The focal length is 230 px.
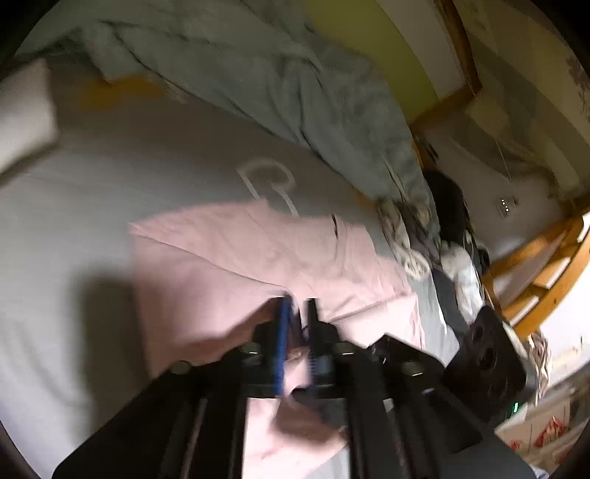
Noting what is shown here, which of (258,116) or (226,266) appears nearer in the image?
(226,266)

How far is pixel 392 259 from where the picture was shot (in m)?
0.524

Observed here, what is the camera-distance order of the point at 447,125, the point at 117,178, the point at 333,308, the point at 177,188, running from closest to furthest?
the point at 117,178, the point at 177,188, the point at 333,308, the point at 447,125

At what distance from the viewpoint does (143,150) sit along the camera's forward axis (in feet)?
0.620

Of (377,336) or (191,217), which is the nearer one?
(191,217)

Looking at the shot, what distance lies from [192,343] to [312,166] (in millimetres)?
412

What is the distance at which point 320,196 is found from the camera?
417 millimetres

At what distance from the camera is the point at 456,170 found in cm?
100.5

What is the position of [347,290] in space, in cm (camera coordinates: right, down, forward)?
(7.9, 6.5, 32.2)

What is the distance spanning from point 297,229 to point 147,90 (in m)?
0.317

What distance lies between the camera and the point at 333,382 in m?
0.073

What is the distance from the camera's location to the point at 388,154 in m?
0.679

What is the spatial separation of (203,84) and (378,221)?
1.724 feet

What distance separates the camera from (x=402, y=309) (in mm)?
392

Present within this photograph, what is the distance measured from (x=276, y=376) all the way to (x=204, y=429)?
3.3 centimetres

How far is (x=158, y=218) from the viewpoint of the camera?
175 mm

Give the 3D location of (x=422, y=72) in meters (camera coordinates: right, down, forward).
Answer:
(0.682, -0.923, 0.793)
